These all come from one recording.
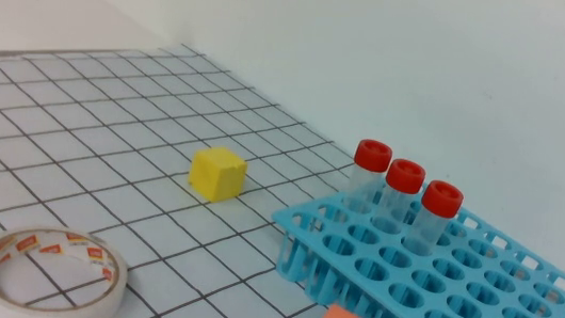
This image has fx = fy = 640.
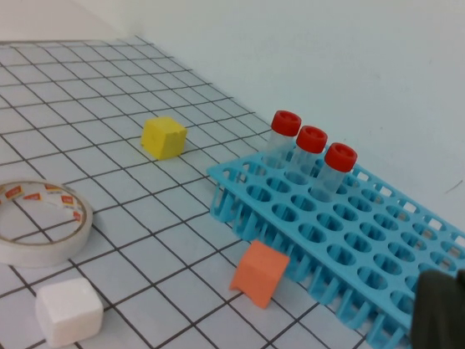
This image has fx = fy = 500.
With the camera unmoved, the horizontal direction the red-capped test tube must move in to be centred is left.
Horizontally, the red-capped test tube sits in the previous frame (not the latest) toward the right.
